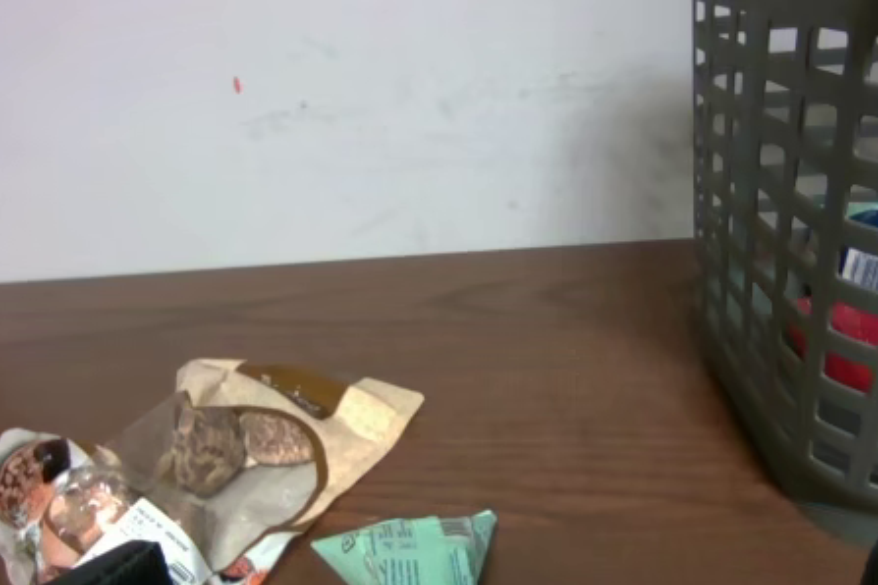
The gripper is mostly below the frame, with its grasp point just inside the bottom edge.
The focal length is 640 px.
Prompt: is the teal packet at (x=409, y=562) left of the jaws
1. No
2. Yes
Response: 2. Yes

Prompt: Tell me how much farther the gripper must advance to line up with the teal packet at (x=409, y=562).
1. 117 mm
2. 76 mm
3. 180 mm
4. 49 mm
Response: 1. 117 mm

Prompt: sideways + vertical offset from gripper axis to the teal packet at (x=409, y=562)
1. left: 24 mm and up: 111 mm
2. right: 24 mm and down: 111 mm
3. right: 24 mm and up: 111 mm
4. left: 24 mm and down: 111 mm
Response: 4. left: 24 mm and down: 111 mm

